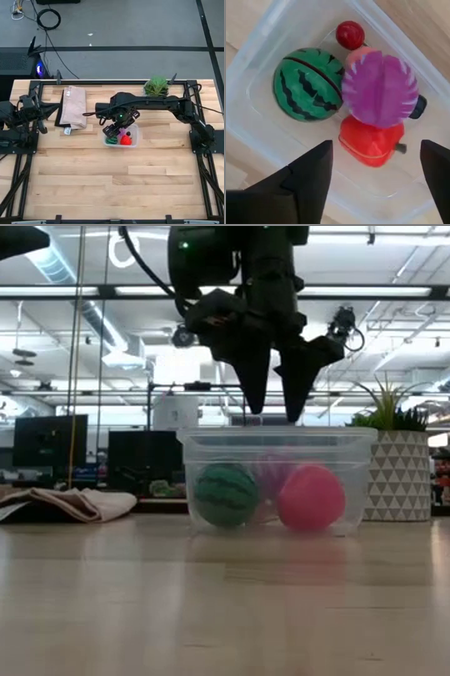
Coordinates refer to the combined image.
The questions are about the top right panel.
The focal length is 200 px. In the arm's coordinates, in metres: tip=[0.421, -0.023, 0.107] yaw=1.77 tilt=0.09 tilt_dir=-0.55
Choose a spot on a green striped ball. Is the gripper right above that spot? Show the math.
Green striped ball: at (306, 84)
Going straight down, the gripper lands at: (379, 117)
Error right in the picture ~ -0.052 m
Error up in the picture ~ 0.022 m
Picture right, in the arm's axes = (cos(yaw), sin(yaw)) = (cos(1.77), sin(1.77)) = (-0.198, 0.980)
Picture up, in the arm's axes = (-sin(yaw), cos(yaw)) = (-0.980, -0.198)
Move = error right * picture right + error up * picture up = -0.052 * (-0.198, 0.980) + 0.022 * (-0.980, -0.198) = (-0.011, -0.055) m
New position = tip + move = (0.421, -0.023) + (-0.011, -0.055) = (0.410, -0.078) m
Distance to move = sqrt((-0.011)**2 + (-0.055)**2) = 0.056 m
Lined up (within 0.02 m)? 0.056 >= 0.02, so no
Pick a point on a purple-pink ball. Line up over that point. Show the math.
Purple-pink ball: at (379, 88)
Going straight down, the gripper lands at: (379, 117)
Error right in the picture ~ -0.001 m
Error up in the picture ~ 0.022 m
Picture right, in the arm's axes = (cos(yaw), sin(yaw)) = (cos(1.77), sin(1.77)) = (-0.198, 0.980)
Picture up, in the arm's axes = (-sin(yaw), cos(yaw)) = (-0.980, -0.198)
Move = error right * picture right + error up * picture up = -0.001 * (-0.198, 0.980) + 0.022 * (-0.980, -0.198) = (-0.021, -0.005) m
New position = tip + move = (0.421, -0.023) + (-0.021, -0.005) = (0.400, -0.028) m
Distance to move = sqrt((-0.021)**2 + (-0.005)**2) = 0.022 m
Lined up already (within 0.02 m)? 0.022 >= 0.02, so no
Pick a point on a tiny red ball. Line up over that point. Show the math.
Tiny red ball: at (350, 34)
Going straight down, the gripper lands at: (379, 117)
Error right in the picture ~ -0.026 m
Error up in the picture ~ 0.052 m
Picture right, in the arm's axes = (cos(yaw), sin(yaw)) = (cos(1.77), sin(1.77)) = (-0.198, 0.980)
Picture up, in the arm's axes = (-sin(yaw), cos(yaw)) = (-0.980, -0.198)
Move = error right * picture right + error up * picture up = -0.026 * (-0.198, 0.980) + 0.052 * (-0.980, -0.198) = (-0.046, -0.036) m
New position = tip + move = (0.421, -0.023) + (-0.046, -0.036) = (0.375, -0.059) m
Distance to move = sqrt((-0.046)**2 + (-0.036)**2) = 0.058 m
Lined up already (within 0.02 m)? 0.058 >= 0.02, so no
